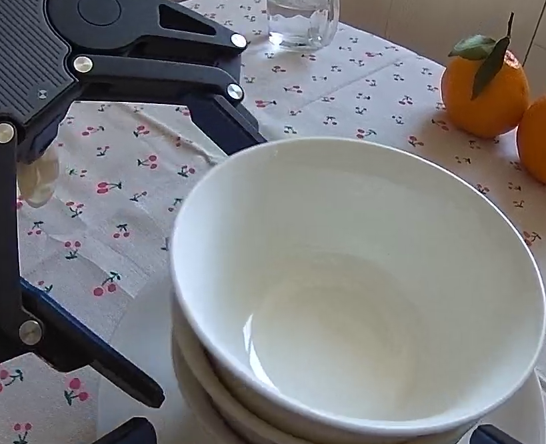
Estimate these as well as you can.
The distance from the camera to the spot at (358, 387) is 5.3 in.
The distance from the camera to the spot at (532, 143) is 13.9 in.
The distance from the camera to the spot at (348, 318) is 5.9 in.
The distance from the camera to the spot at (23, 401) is 8.3 in.
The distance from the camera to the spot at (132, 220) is 11.9 in.
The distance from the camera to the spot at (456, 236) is 5.8 in.
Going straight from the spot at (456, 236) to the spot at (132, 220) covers 8.3 in.
